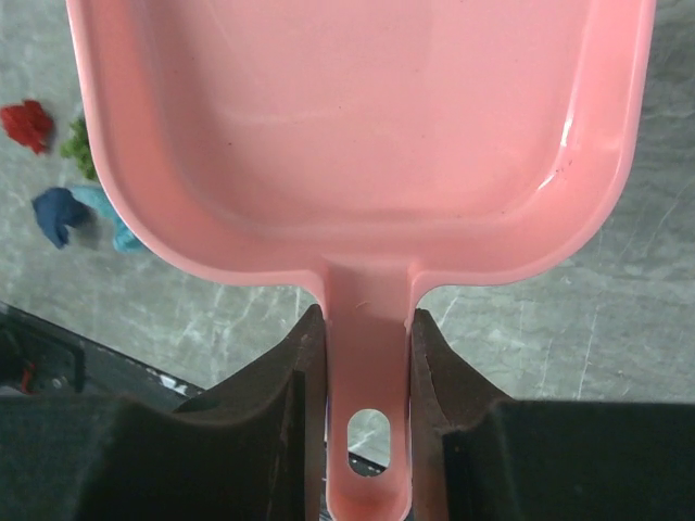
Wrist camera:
If the green scrap at (73,151) tows the pink dustpan behind it, which way is the pair heading in the image, right or left?
Left.

In the camera image, which one lacks the other on its left side: the pink dustpan or the green scrap at (73,151)?
The green scrap.

Were the two exactly the same model, which would appear tinier in this gripper's view, the red scrap at (25,119) or the pink dustpan?
The red scrap.

